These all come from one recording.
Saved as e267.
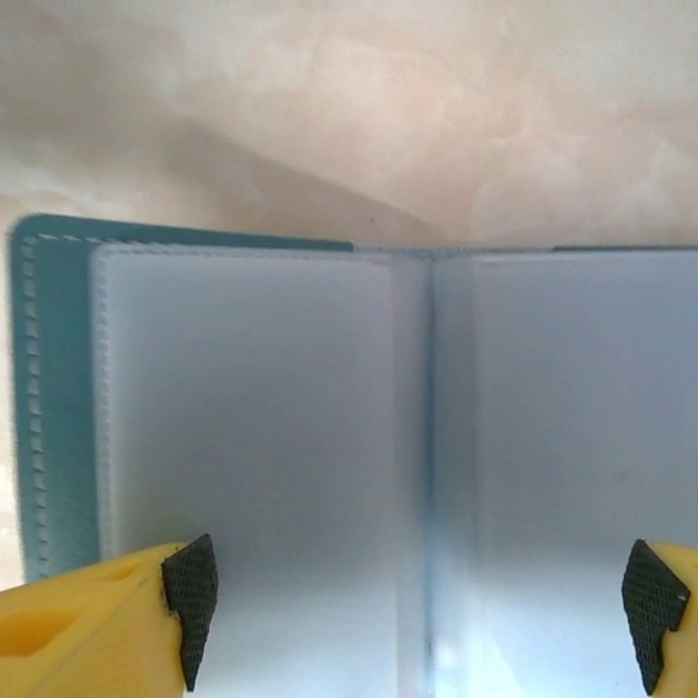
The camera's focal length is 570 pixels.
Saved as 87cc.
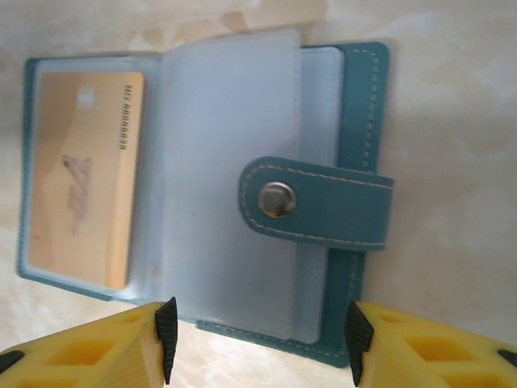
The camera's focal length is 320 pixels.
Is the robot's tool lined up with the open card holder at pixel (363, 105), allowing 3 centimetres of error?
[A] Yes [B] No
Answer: B
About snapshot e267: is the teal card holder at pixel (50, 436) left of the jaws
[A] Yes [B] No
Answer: A
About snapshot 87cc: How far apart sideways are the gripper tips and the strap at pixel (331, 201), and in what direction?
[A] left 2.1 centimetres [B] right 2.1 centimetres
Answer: B
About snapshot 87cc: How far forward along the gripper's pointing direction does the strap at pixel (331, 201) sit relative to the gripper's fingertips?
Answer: 1.4 centimetres
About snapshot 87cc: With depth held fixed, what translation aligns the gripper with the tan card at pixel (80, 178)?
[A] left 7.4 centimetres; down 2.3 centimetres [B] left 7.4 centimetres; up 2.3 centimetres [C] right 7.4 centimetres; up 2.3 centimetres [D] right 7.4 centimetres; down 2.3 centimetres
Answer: B
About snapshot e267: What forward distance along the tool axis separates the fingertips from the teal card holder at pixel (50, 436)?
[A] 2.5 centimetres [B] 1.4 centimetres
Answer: B
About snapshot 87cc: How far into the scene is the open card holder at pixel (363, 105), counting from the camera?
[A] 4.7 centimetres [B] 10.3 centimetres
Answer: B
